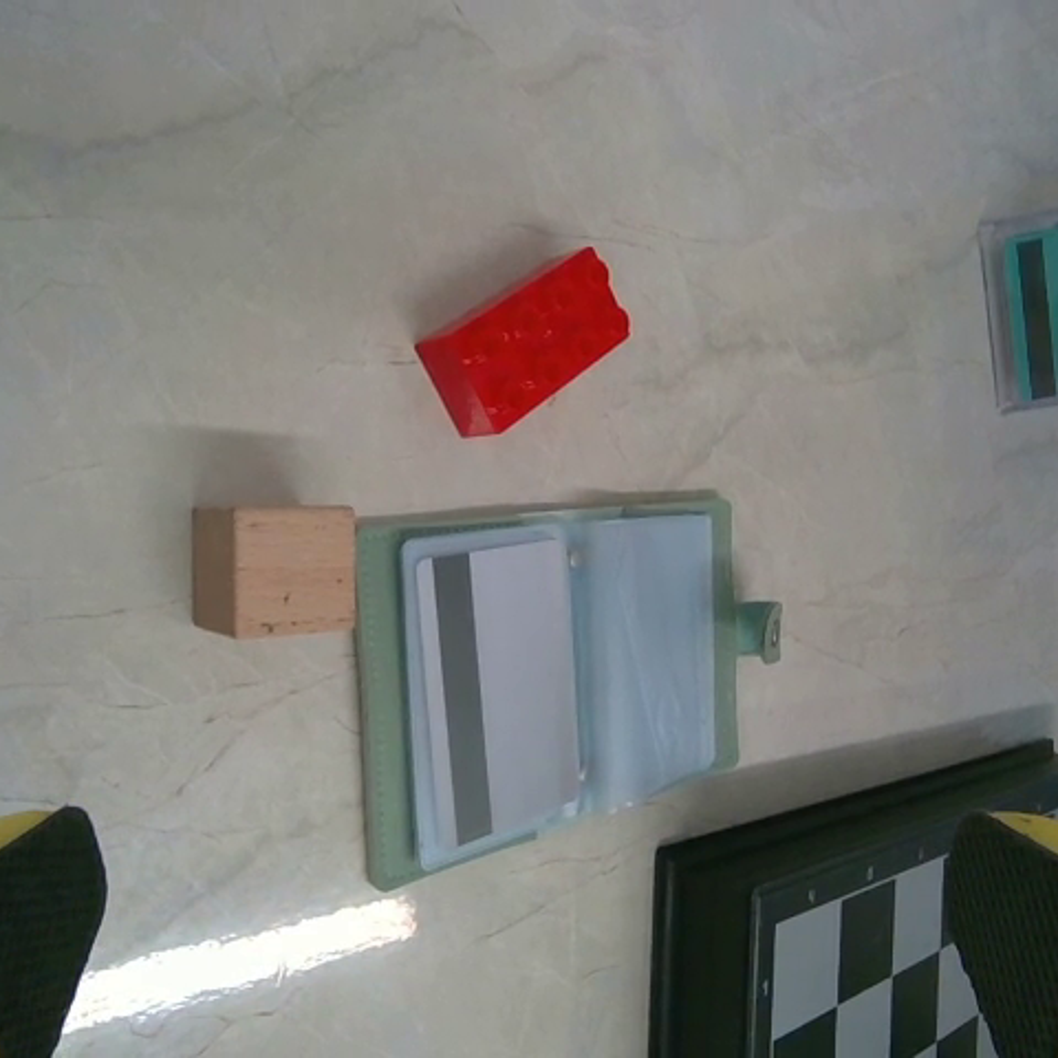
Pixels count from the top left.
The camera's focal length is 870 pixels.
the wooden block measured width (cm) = 3.9
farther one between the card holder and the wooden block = card holder
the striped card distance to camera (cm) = 26.1
